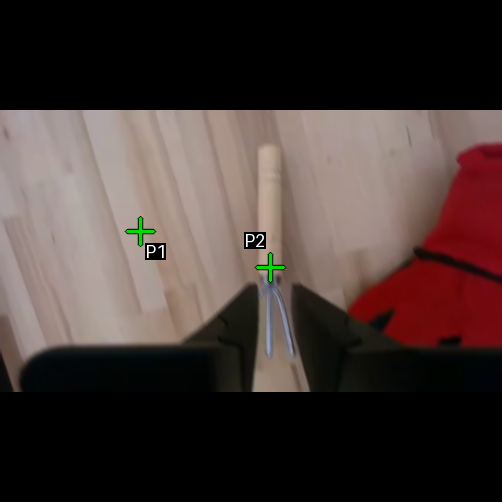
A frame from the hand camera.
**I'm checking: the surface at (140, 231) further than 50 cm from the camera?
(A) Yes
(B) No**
(B)

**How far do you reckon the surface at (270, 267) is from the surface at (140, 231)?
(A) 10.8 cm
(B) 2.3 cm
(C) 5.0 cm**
(A)

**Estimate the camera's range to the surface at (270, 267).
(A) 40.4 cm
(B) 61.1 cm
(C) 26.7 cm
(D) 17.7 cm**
(D)

